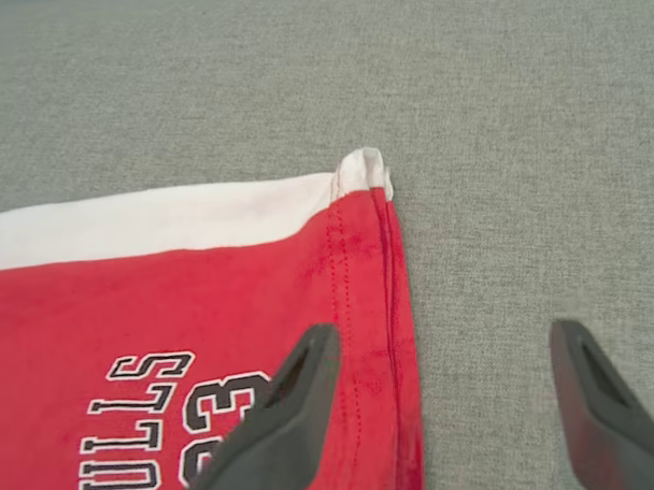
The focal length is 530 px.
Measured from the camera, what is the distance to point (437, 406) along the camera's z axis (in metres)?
0.172

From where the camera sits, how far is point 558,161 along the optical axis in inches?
8.15

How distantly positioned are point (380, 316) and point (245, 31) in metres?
0.191

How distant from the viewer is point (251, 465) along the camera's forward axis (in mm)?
76

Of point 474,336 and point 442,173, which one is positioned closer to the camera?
point 474,336

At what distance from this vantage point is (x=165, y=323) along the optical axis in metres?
0.201

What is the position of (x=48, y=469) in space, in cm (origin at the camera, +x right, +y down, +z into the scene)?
(-8.9, 7.3, 18.2)

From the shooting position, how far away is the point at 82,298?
0.210m

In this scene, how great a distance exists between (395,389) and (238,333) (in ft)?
0.194

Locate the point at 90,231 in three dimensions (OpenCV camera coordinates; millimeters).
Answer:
(-91, -4, 227)

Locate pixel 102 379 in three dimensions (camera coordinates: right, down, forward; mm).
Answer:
(-75, 47, 193)

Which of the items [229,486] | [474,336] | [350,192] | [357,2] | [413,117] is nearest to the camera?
[229,486]

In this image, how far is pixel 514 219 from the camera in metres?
0.198

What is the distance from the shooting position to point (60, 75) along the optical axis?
31.1 cm

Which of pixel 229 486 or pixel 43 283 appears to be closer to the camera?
pixel 229 486

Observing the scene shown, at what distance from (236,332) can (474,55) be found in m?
0.167

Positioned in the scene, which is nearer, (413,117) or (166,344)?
(166,344)

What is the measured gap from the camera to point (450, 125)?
230mm

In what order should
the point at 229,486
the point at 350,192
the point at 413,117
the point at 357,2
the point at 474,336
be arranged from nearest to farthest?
the point at 229,486
the point at 474,336
the point at 350,192
the point at 413,117
the point at 357,2

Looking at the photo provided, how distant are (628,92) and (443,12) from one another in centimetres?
10.5

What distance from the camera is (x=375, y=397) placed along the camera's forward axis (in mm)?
167

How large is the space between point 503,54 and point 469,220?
0.312 feet
